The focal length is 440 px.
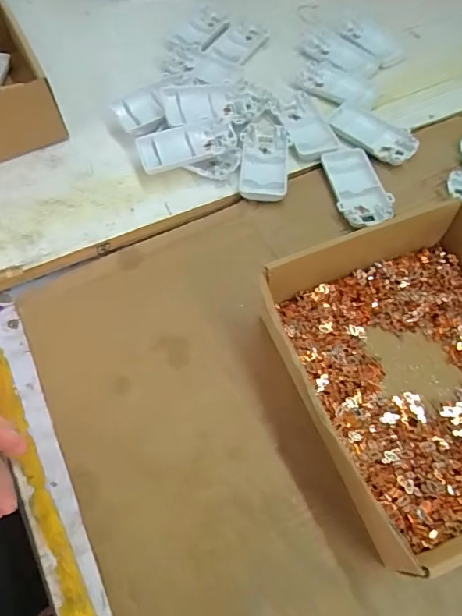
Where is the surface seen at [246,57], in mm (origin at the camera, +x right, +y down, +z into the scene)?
(19, -308, 545)

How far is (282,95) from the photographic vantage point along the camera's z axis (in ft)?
1.625

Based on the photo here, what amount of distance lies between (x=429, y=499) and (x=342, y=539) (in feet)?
0.212

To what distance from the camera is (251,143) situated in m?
0.465

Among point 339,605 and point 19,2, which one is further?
point 19,2

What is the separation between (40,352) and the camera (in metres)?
0.385

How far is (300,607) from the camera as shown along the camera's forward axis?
11.08 inches

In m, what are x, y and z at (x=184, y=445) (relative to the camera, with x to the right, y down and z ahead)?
(-0.035, 0.104, 0.337)

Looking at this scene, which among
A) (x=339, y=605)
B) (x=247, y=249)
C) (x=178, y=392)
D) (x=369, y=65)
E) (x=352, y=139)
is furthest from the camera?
(x=369, y=65)

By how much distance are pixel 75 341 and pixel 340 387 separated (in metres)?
0.226

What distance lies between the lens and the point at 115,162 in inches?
18.09

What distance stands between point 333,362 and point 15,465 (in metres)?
0.255

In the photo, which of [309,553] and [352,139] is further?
[352,139]

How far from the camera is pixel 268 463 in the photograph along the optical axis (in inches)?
12.98

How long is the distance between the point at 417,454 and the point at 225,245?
0.784 ft

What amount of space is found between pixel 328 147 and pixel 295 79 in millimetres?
119

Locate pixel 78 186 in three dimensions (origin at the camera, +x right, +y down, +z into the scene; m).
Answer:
(-0.153, -0.121, 0.444)

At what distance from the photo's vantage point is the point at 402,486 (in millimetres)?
288

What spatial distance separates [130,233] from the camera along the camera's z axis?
16.61 inches

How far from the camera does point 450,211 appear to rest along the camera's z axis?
13.77 inches

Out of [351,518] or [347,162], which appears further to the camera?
[347,162]

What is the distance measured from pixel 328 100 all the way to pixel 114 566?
0.484 meters

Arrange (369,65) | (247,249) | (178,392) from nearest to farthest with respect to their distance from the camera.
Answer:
(178,392), (247,249), (369,65)
